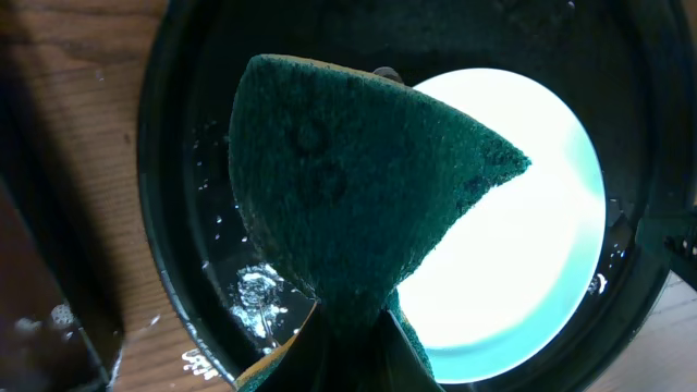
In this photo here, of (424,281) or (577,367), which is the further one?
(577,367)

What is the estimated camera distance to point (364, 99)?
0.241 feet

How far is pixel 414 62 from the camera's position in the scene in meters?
0.202

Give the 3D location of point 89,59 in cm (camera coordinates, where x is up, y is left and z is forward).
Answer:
(6.4, 12.2, 16.3)

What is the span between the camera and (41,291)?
0.535 ft

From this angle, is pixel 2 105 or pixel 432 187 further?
pixel 2 105

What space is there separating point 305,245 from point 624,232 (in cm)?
28.3

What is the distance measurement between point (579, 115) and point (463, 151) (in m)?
0.210

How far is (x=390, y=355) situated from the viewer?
6.4 centimetres

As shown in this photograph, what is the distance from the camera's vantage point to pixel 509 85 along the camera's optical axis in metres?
0.202

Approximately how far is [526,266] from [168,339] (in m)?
0.225

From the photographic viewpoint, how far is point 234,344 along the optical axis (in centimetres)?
18.6

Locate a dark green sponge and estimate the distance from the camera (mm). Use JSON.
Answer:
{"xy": [349, 186], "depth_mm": 74}

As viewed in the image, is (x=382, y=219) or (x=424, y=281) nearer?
(x=382, y=219)

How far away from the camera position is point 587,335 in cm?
26.8

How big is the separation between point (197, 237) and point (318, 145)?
0.431 feet

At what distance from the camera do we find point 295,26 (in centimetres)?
18.1

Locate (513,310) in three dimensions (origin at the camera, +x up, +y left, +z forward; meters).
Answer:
(-0.080, -0.113, 0.244)
